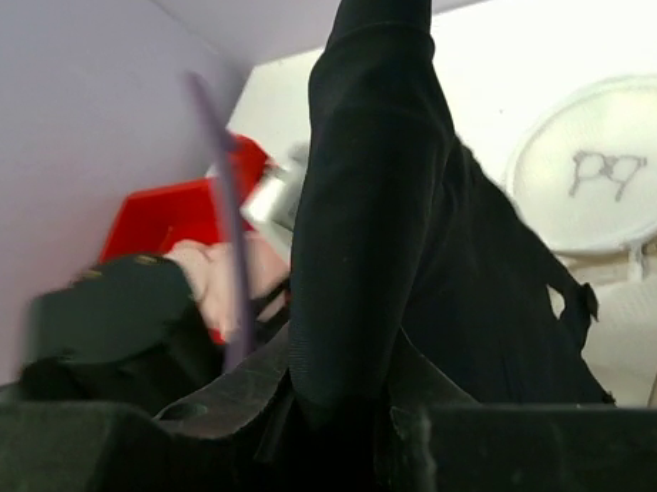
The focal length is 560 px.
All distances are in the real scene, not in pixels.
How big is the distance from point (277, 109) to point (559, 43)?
0.412 metres

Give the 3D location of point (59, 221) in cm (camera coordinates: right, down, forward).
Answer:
(-36.0, -3.3, 77.5)

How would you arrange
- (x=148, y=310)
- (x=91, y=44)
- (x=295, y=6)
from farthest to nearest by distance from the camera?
(x=91, y=44), (x=295, y=6), (x=148, y=310)

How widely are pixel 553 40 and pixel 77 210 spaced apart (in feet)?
2.097

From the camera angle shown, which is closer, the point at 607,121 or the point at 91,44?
the point at 607,121

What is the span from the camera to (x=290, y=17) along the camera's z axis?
74.1 centimetres

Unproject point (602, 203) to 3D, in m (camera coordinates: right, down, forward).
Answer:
(0.201, -0.031, 0.398)

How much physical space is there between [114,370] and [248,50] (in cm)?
74.1

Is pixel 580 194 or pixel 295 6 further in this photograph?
pixel 295 6

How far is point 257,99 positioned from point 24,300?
1.374 ft

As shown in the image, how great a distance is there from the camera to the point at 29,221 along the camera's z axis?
2.464 feet

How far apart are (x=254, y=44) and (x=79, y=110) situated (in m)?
0.263

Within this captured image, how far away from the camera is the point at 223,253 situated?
667mm

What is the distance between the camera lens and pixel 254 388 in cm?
8.6

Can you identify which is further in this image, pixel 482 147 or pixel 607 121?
pixel 482 147

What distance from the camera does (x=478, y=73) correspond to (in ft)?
1.783

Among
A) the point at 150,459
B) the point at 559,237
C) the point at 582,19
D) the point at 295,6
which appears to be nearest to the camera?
the point at 150,459

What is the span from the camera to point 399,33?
0.329ft

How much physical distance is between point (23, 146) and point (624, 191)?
2.321 feet

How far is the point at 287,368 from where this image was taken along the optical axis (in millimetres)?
94

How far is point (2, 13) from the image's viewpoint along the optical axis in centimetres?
71.9

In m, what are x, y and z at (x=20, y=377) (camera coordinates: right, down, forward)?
(-0.112, 0.048, 0.211)

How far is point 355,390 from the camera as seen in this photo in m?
0.083
